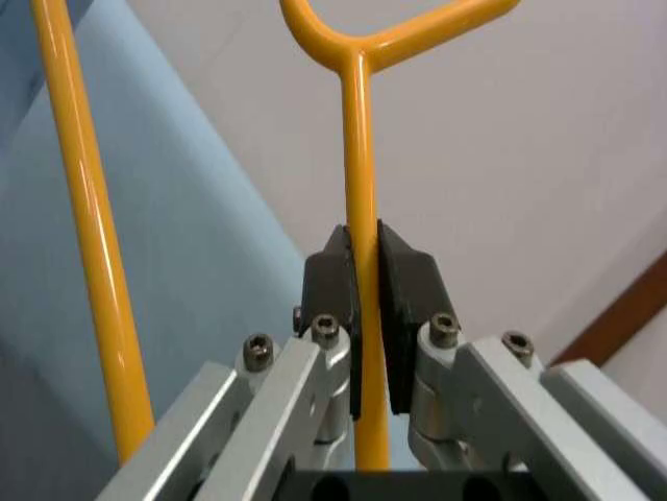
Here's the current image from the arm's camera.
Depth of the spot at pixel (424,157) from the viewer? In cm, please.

59.8cm or so.

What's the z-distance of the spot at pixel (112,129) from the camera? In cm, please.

Somewhere near 51.4cm.

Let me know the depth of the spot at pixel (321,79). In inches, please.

Roughly 22.5in.

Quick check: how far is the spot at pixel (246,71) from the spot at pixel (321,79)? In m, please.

It comes to 0.125m.

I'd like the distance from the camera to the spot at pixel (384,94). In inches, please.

Roughly 22.9in from the viewpoint.

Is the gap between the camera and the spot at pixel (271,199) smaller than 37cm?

no

